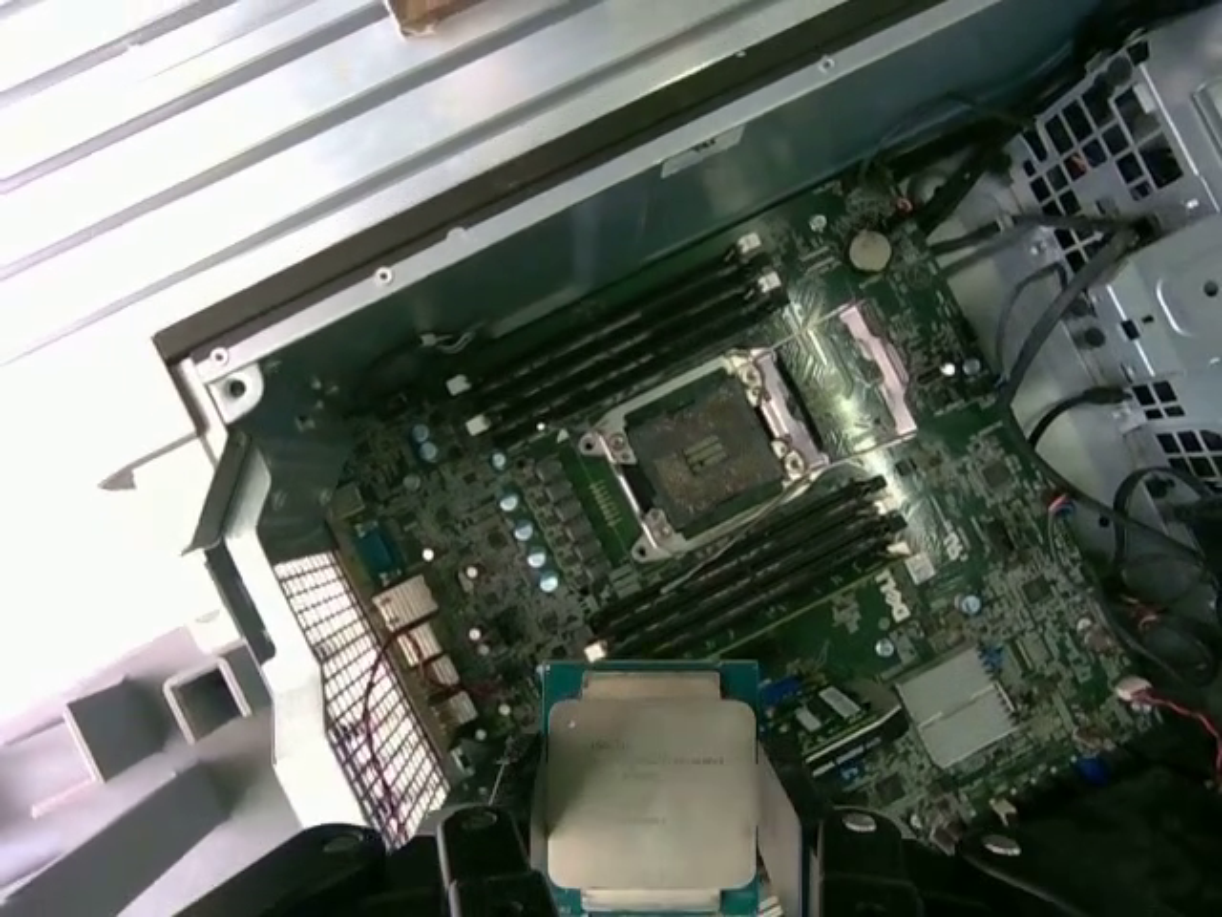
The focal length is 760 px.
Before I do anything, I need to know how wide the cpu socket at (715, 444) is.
My estimate is 92 mm.
